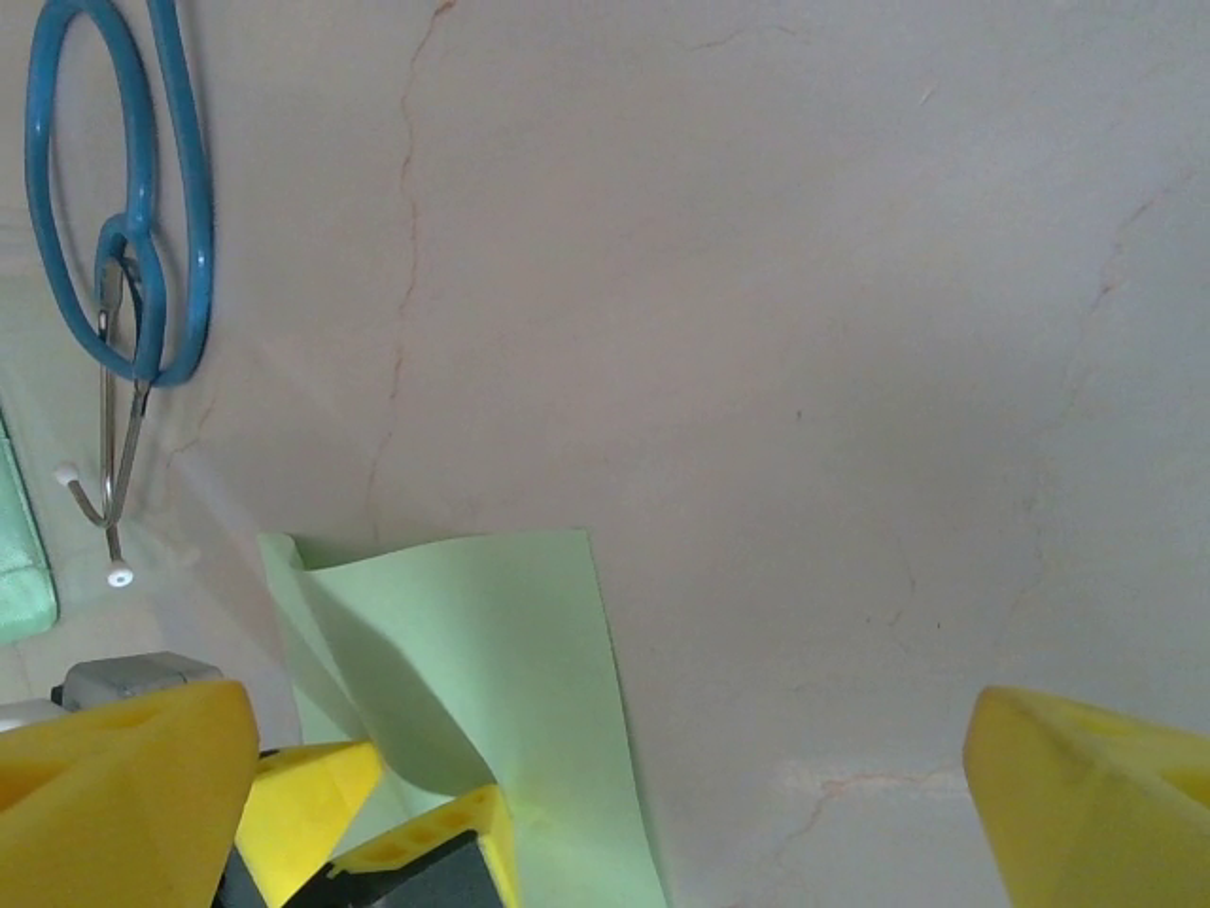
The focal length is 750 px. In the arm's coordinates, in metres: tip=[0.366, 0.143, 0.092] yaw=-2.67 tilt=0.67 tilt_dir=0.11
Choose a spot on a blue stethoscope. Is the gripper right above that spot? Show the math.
Blue stethoscope: at (127, 231)
Where the gripper would land: (834, 543)
Gap right in the image ≈ -0.290 m
Gap up in the image ≈ 0.069 m
Image right, in the arm's axes = (cos(yaw), sin(yaw)) = (cos(-2.67), sin(-2.67)) = (-0.891, -0.454)
Image up, in the arm's axes = (-sin(yaw), cos(yaw)) = (0.454, -0.891)
Move = gap right × image right + gap up × image up = -0.290 × (-0.891, -0.454) + 0.069 × (0.454, -0.891) = (0.290, 0.070) m
New position = tip + move = (0.366, 0.143) + (0.290, 0.070) = (0.656, 0.213) m
Length of the move = √(0.290² + 0.070²) = 0.298 m
Lined up (within 0.02 m)? 0.298 ≥ 0.02, so no
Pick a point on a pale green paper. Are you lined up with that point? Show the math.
Pale green paper: at (460, 651)
Where the gripper would land: (834, 543)
Gap right in the image ≈ -0.118 m
Gap up in the image ≈ -0.064 m
Image right, in the arm's axes = (cos(yaw), sin(yaw)) = (cos(-2.67), sin(-2.67)) = (-0.891, -0.454)
Image up, in the arm's axes = (-sin(yaw), cos(yaw)) = (0.454, -0.891)
Move = gap right × image right + gap up × image up = -0.118 × (-0.891, -0.454) + (-0.064) × (0.454, -0.891) = (0.076, 0.111) m
New position = tip + move = (0.366, 0.143) + (0.076, 0.111) = (0.442, 0.254) m
Length of the move = √(0.076² + 0.111²) = 0.135 m
Lined up (within 0.02 m)? 0.135 ≥ 0.02, so no
